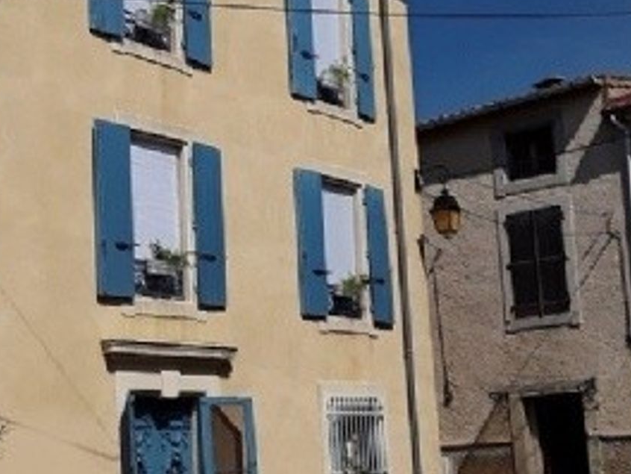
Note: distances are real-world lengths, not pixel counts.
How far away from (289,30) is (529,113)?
10.3m

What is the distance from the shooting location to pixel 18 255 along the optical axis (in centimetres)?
1073

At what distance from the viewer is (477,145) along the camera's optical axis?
81.2 feet

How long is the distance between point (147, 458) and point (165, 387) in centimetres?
73

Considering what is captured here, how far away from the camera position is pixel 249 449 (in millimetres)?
12674

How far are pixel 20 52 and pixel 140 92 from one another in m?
1.63

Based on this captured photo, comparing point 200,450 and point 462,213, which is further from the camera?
point 462,213

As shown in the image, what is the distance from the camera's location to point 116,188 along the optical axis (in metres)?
11.8

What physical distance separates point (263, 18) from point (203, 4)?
44.1 inches

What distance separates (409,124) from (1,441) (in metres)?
8.28

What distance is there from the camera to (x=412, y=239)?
16.2m

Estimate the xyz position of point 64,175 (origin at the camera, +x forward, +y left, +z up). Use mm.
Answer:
(11395, 2383, 596)

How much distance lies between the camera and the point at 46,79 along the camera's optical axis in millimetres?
11421

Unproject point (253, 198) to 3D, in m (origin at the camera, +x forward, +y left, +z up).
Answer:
(13.75, 0.70, 0.44)

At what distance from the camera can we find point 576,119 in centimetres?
2362

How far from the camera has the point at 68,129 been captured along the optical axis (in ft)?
37.9

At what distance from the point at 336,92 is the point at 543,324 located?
30.7 feet

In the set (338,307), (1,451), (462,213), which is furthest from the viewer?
(462,213)

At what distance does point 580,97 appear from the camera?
77.4 ft

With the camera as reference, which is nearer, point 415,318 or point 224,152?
point 224,152

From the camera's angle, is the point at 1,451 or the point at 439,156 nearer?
the point at 1,451

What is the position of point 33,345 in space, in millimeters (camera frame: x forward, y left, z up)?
(10706, 2531, -979)

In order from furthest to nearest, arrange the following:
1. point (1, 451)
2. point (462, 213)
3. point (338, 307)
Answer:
point (462, 213) → point (338, 307) → point (1, 451)
